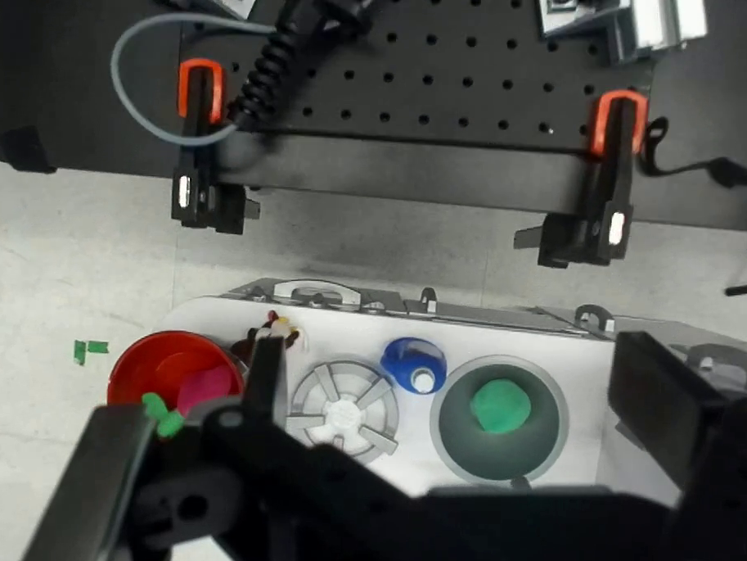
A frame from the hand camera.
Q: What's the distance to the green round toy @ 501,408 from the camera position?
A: Roughly 74.5 centimeters.
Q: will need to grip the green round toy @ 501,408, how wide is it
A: Just about 6.7 centimeters.
